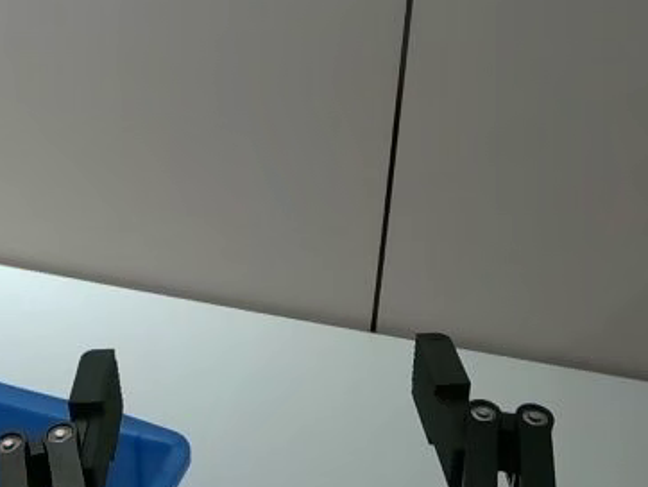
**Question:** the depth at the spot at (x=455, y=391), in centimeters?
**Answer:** 15.6 centimeters

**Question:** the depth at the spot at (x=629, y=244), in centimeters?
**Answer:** 52.0 centimeters

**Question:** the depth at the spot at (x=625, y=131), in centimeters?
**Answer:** 48.5 centimeters

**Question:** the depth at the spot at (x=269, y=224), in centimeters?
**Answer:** 56.7 centimeters

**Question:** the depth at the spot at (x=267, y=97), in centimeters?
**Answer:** 52.0 centimeters

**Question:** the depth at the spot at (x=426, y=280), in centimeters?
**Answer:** 56.4 centimeters

